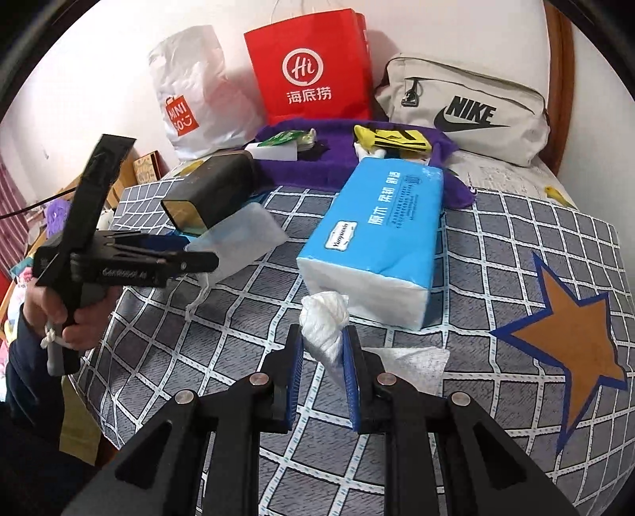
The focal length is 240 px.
[INFO] estimated 3D distance, point (325, 142) to point (299, 216): 22.5 cm
[INFO] viewer distance to point (140, 308): 22.4 cm
[INFO] point (325, 142) depth: 41.2 cm
[INFO] point (157, 274) camera distance: 14.4 cm
[INFO] straight-line distance point (343, 183) to point (196, 211): 17.9 cm
